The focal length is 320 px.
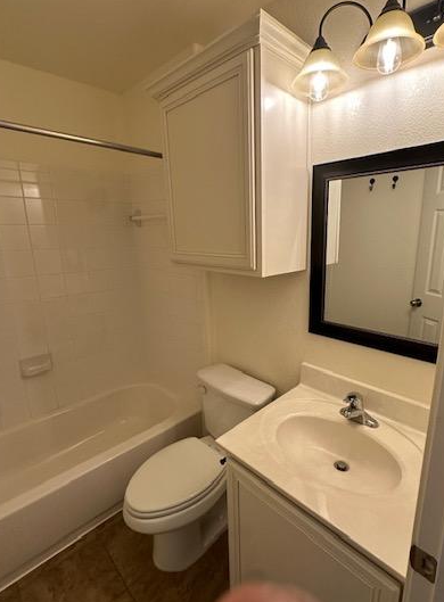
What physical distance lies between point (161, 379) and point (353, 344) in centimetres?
154

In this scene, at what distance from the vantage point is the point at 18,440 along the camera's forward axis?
75.4 inches

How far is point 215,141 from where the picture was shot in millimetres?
1139

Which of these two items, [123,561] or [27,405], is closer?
[123,561]

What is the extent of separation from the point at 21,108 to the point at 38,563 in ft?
7.45

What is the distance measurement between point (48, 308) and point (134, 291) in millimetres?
569

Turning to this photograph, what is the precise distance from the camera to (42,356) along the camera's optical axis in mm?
1973

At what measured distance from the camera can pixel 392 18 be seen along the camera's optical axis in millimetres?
791

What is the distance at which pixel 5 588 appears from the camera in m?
1.37

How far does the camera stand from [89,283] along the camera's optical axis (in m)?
2.11

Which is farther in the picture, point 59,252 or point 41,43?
point 59,252

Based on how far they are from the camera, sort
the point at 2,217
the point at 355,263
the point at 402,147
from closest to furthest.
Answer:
the point at 402,147 < the point at 355,263 < the point at 2,217

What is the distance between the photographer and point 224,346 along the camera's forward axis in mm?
1731

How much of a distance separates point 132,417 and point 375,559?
6.40 feet

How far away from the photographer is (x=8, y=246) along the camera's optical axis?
5.87 ft

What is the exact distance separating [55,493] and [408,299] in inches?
64.5

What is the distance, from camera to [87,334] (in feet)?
7.05

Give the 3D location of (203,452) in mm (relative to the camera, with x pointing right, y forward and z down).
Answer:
(-83, 1490, 706)

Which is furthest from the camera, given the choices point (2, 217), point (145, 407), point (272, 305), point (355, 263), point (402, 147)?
point (145, 407)

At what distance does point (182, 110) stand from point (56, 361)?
5.34 feet

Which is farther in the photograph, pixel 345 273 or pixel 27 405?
pixel 27 405

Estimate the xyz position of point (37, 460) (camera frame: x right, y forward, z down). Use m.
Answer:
(-1.11, 1.98, 0.96)

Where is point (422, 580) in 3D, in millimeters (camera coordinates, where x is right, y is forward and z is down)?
(325, 500, 452)
